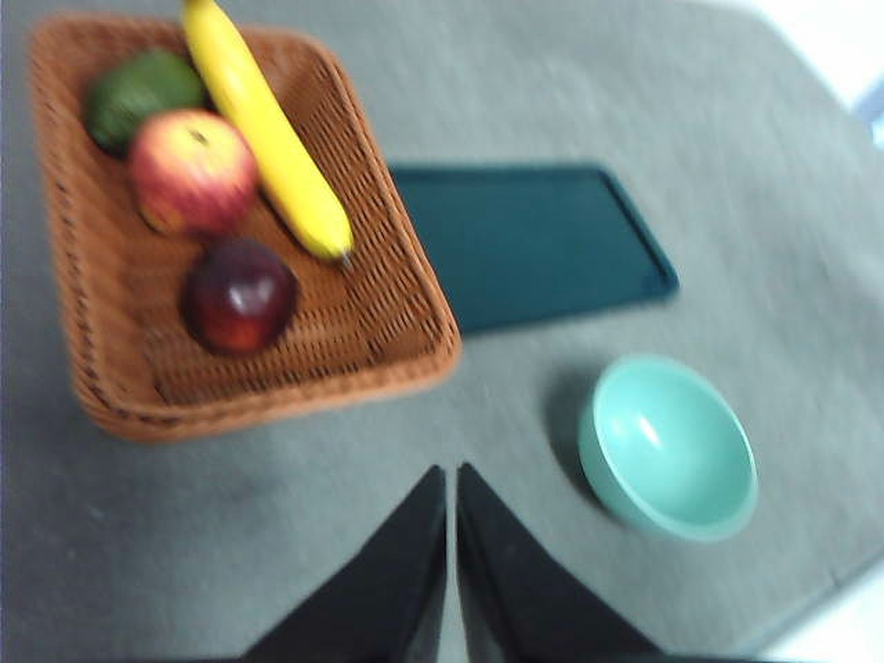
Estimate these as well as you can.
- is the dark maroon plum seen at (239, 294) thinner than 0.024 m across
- no
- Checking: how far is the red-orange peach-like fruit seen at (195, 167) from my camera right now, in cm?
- roughly 34.9 cm
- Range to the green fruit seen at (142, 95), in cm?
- roughly 37.9 cm
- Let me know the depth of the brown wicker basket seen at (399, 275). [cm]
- roughly 39.6 cm
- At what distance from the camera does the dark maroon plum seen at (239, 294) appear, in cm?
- roughly 32.7 cm
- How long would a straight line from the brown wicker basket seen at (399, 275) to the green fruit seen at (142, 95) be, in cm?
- roughly 18.7 cm
